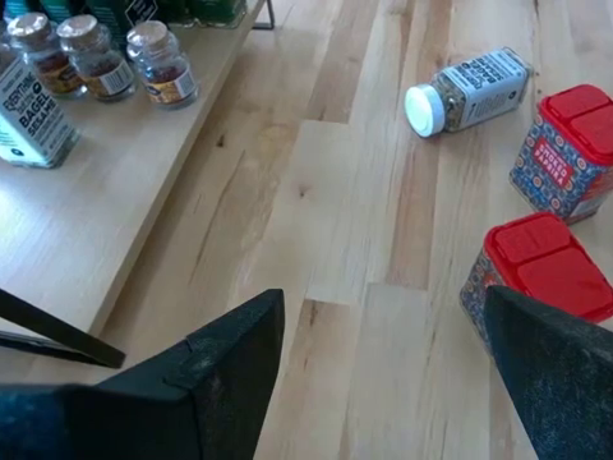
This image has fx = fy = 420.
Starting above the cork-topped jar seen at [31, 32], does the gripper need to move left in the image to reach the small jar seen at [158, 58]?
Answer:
No.
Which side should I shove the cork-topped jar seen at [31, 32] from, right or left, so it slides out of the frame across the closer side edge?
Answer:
Right.
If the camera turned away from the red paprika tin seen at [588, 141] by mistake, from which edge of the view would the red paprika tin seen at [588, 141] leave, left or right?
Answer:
Right.
